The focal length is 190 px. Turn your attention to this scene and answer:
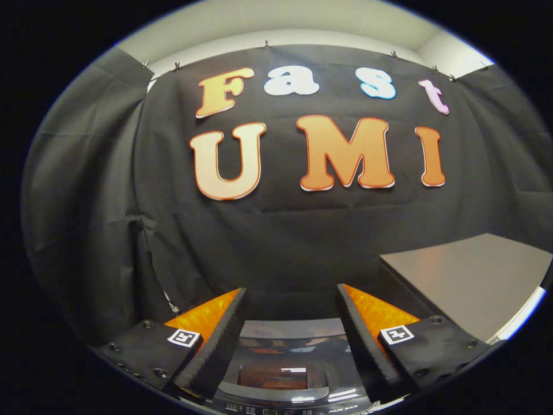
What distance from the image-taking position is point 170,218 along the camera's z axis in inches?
25.34

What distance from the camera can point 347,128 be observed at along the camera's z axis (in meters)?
0.528

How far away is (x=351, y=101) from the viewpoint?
0.530 m

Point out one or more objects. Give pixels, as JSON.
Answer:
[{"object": "grey tabletop", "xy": [466, 282]}, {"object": "washing machine", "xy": [288, 360]}]

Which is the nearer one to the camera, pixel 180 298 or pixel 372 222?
pixel 372 222

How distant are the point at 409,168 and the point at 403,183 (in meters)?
0.068

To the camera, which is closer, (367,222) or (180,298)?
(367,222)

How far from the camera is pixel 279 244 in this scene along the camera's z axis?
56.0 centimetres

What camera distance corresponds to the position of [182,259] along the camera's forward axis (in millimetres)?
639

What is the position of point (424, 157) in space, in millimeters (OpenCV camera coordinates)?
(516, -212, 493)

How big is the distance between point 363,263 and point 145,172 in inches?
36.00

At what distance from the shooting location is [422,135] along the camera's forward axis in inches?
19.35

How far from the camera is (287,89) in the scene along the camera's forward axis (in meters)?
0.565

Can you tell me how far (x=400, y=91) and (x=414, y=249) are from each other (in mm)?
713

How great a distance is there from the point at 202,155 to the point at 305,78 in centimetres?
51.5

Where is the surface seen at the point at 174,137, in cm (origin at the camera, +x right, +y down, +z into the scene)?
(-41.3, -32.3, 63.1)

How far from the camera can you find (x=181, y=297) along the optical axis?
2.108 ft
